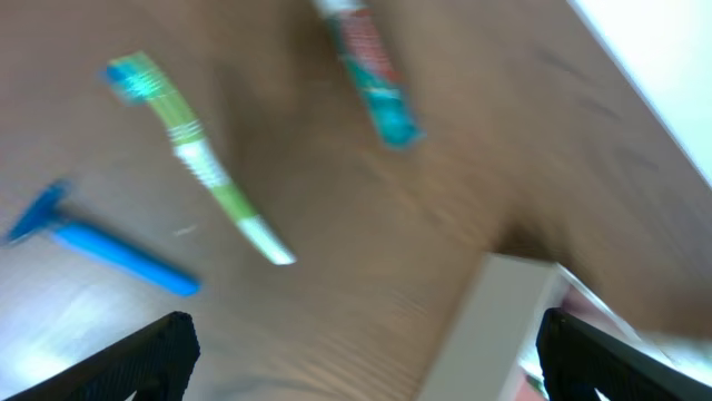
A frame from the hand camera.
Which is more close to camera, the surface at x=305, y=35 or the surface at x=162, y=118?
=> Going with the surface at x=162, y=118.
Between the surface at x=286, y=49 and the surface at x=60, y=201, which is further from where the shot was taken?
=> I think the surface at x=286, y=49.
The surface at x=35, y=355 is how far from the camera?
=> About 228 mm from the camera.
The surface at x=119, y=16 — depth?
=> Approximately 242 mm.
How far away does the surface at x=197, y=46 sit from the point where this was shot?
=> Roughly 262 mm from the viewpoint.
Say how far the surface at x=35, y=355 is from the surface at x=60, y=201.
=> roughly 100 mm
